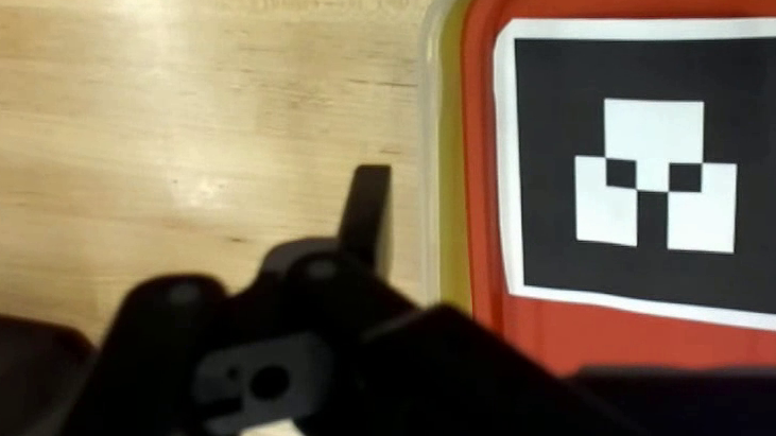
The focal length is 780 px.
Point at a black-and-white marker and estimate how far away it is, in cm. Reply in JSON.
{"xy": [665, 114], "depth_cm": 23.1}
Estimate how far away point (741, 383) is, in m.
0.10
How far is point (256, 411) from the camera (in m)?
0.11
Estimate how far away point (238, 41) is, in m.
0.35
